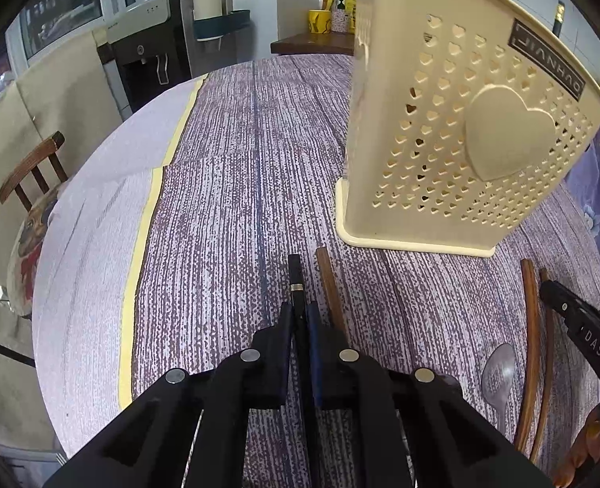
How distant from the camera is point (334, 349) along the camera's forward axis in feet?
0.267

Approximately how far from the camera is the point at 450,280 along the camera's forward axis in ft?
0.451

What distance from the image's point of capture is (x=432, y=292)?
0.133m

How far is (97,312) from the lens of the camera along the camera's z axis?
0.394 feet

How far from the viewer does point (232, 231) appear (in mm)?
156

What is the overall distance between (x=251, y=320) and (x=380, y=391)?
0.276ft

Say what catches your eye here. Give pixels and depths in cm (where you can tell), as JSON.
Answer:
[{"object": "purple streaked cloth", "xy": [228, 202], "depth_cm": 17.0}, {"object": "translucent plastic spoon", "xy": [497, 371]}, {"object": "thin metal band", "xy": [297, 288]}, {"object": "brown wooden chopstick", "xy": [328, 284], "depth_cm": 13.6}, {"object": "raised heart", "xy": [504, 136]}]

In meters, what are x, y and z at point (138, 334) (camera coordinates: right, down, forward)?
(-0.098, 0.055, 0.117)

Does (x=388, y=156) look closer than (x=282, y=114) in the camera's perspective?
Yes

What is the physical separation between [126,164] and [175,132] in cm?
6.7

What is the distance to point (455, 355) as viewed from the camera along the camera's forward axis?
11.1cm

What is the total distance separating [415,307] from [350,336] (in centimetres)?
4.3

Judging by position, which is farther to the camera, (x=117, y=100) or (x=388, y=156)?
(x=117, y=100)

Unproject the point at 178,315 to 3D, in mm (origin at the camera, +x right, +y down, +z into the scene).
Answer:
(-71, 42, 126)

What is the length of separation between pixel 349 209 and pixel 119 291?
159mm

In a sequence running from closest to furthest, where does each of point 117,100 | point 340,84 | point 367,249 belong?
point 367,249 < point 340,84 < point 117,100

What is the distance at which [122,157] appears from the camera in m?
0.209

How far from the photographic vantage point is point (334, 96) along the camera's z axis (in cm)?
27.3
